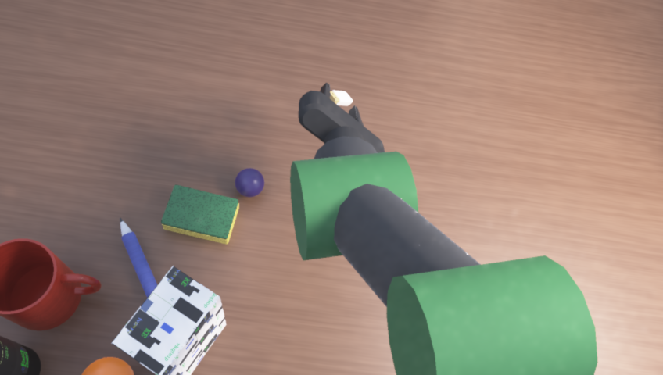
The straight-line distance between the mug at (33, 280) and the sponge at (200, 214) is twenty-three centimetres.
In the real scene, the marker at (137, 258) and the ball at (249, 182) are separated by eighteen centimetres, point to point.
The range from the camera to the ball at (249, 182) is seventy-seven centimetres.
